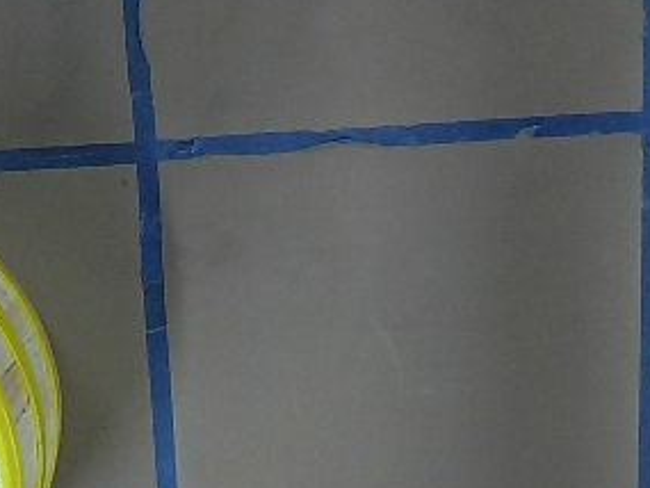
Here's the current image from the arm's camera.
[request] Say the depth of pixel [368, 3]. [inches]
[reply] 19.6 in
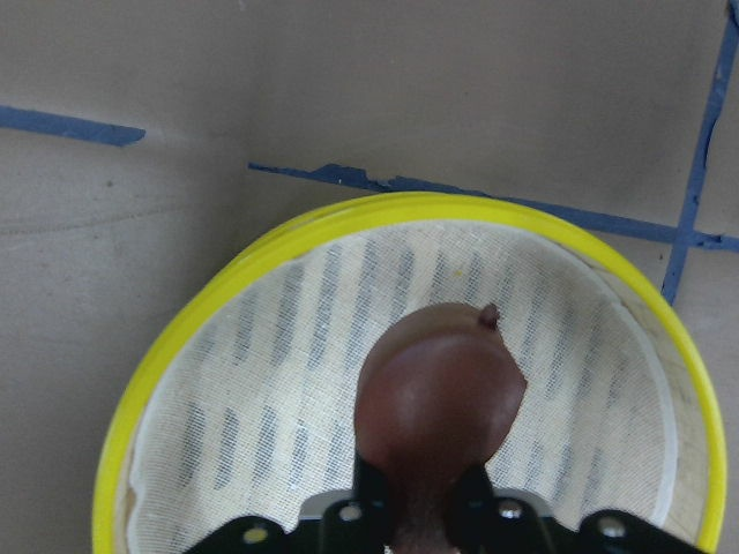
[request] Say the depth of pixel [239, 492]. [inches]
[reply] 8.2 in
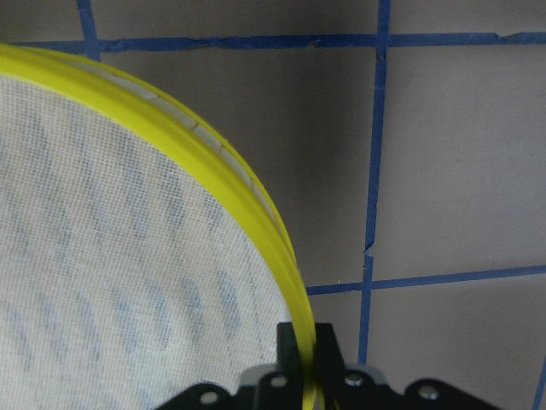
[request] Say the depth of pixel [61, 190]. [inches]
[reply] 6.0 in
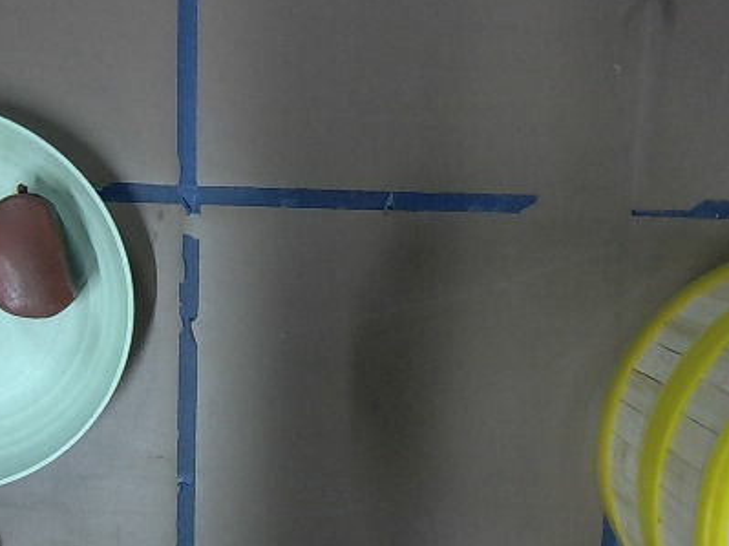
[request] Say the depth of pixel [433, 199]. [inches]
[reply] 18.1 in
